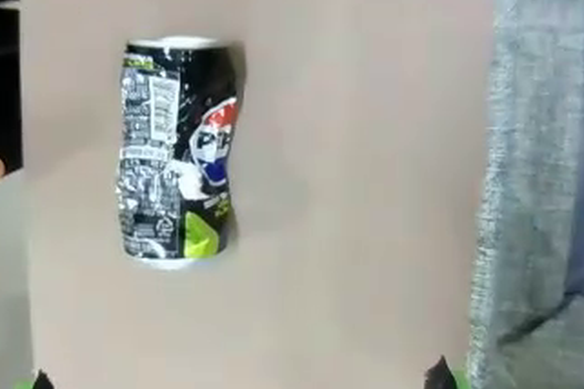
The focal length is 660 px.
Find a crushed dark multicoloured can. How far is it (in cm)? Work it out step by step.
Position in the image: (179, 151)
Edges: (175, 266), (183, 37)
Span in pixels = √((183 − 175)² + (266 − 37)²) = 229 px
Physical span ≈ 10.6 cm
Distance = focal length × physical span / span in pixels = 660 × 10.6 / 229 = 30.6 cm
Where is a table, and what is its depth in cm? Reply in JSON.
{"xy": [322, 44], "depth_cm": 30.0}
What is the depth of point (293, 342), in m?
0.343
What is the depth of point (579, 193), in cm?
24.8
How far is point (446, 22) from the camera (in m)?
0.269
